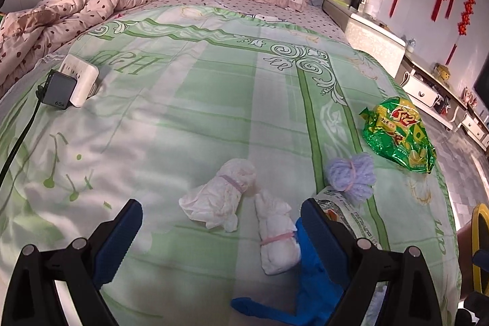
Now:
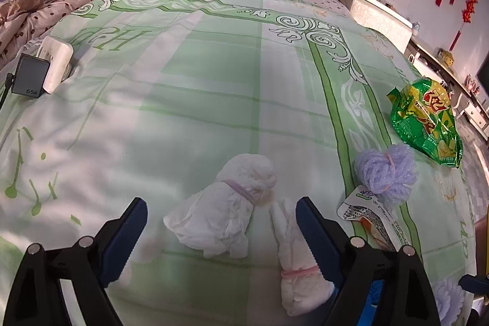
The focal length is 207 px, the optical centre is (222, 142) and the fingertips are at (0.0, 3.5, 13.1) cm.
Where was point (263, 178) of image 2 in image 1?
[248, 174]
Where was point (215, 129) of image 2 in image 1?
[215, 141]
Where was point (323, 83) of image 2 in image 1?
[305, 105]
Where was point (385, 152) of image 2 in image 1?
[350, 159]
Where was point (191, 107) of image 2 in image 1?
[197, 124]
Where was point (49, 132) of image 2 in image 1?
[83, 139]
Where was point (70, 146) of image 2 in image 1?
[102, 150]
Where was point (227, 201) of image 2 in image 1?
[223, 188]
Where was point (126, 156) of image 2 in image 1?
[148, 159]
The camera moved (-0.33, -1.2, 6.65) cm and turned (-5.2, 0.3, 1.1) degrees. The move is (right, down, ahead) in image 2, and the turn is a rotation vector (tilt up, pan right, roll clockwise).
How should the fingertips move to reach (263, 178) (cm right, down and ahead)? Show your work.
Match in image 1: (248, 174)
Lens distortion: small
Corrected for the turn = (248, 174) rotated by (5.2, -0.3, -1.1) degrees = (247, 154)
Shift in y = 154 - 178 = -24 px
Pixels from centre = 154 - 142 = 12 px
Depth = (focal length × move down - pixels from centre × move ahead) / shift = (207 × (-1.2) - 12 × 6.65) / (-24) = (-248.4 - 79.8) / (-24) = -328.2 / (-24) = 13.7 cm
Right of the camera = (x - centre x) × depth / focal length = (263 - 222) × 13.7 / 207 = 2.7 cm
Down from the camera = (y - centre y) × depth / focal length = (178 - 142) × 13.7 / 207 = 2.4 cm
Offset = (right, down, depth) - fingertips = (2.7, 2.4, 13.7) - (0.0, 3.5, 13.1) = (2.7, -1.1, 0.6) cm
If I closed now, would that point be between the fingertips? maybe
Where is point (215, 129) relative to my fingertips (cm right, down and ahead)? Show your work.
Match in image 1: (215, 141)
Lens distortion: small
Corrected for the turn = (215, 141) rotated by (5.2, -0.3, -1.1) degrees = (214, 122)
Shift in y = 122 - 129 = -7 px, too small to triangulate
Depth ≈ 19.8 cm
Right of the camera = (x - centre x) × depth / focal length = (215 - 222) × 19.8 / 207 = -0.7 cm
Down from the camera = (y - centre y) × depth / focal length = (129 - 142) × 19.8 / 207 = -1.2 cm
Offset = (right, down, depth) - fingertips = (-0.7, -1.2, 19.8) - (0.0, 3.5, 13.1) = (-0.7, -4.7, 6.7) cm
If I closed now, would that point be between the fingertips? no
